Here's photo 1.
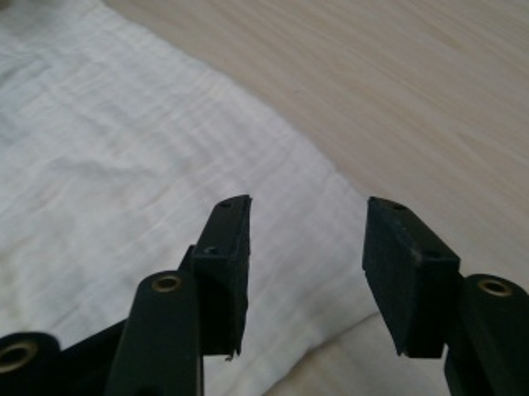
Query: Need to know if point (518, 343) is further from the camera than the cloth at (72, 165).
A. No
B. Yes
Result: A
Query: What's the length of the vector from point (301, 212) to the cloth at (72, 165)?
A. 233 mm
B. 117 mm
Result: B
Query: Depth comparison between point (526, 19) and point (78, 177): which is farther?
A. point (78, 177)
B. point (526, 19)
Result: B
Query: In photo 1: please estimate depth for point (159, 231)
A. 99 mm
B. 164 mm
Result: B
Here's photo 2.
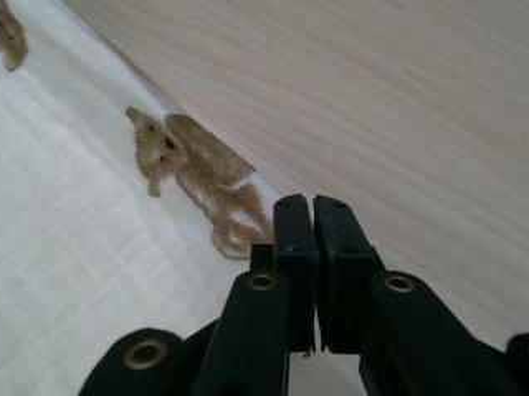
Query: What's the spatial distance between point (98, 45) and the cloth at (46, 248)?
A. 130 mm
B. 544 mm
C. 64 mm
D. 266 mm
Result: A
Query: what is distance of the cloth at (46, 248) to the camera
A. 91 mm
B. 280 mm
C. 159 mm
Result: C
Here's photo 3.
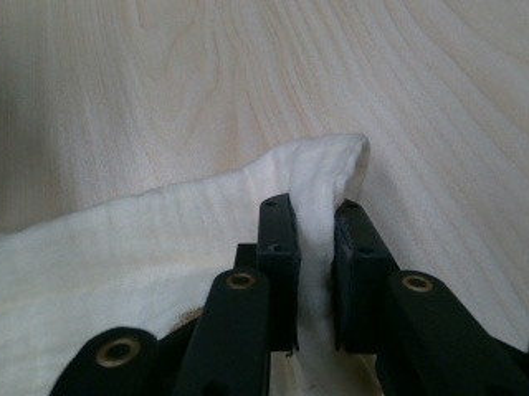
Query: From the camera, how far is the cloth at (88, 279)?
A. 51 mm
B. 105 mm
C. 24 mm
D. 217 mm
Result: B
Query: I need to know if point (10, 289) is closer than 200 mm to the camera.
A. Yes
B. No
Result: A
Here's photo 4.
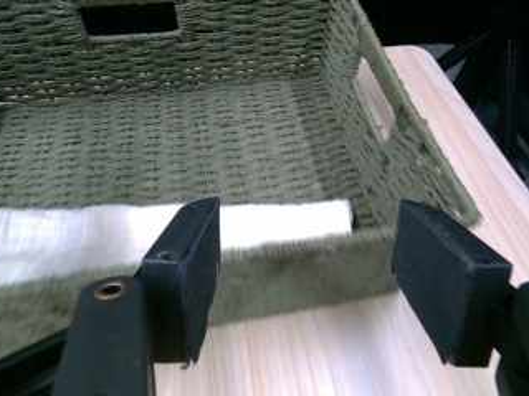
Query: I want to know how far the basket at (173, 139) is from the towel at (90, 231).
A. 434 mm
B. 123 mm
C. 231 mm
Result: B
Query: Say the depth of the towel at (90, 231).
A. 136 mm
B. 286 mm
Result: B
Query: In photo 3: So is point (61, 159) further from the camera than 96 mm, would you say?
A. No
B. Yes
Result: B
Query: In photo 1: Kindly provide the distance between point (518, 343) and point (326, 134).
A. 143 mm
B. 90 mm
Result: A
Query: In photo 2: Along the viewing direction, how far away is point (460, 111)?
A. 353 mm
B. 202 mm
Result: B
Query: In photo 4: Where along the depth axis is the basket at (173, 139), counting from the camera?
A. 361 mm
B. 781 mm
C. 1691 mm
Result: A
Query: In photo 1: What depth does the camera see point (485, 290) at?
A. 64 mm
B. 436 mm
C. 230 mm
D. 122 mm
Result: A
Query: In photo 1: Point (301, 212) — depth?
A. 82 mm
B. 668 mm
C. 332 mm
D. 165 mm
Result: D
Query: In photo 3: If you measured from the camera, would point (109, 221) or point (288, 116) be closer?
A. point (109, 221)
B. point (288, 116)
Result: A
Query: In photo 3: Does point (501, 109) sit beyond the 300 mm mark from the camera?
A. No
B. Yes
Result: A
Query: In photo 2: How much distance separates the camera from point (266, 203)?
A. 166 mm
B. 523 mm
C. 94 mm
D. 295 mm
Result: A
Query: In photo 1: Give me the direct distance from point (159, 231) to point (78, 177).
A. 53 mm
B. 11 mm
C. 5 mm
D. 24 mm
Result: A
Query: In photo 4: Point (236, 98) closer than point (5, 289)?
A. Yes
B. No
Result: B
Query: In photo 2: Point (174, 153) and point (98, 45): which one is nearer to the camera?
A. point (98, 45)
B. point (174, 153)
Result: B
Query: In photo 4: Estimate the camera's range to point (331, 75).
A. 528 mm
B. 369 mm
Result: B
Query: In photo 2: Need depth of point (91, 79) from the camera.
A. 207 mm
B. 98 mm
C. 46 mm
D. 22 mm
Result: A
